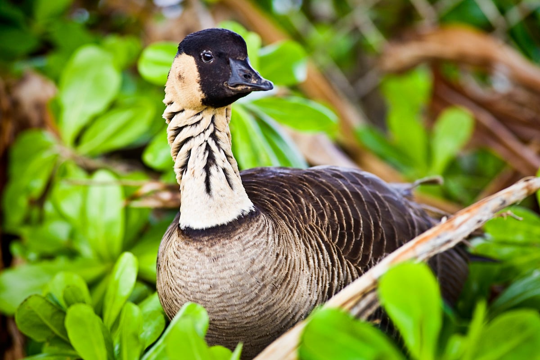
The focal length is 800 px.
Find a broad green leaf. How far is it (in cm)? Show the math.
Location: (408, 114)
Opposite edges: (405, 74), (416, 175)
Span in pixels = √((416 - 405)² + (175 - 74)²) = 102 px
Actual span ≈ 11.0 cm
Distance = focal length × actual span / span in pixels = 800 × 11.0 / 102 = 86.3 cm
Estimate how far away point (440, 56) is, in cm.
86.3
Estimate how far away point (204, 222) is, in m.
0.48
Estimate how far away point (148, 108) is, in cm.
69.7
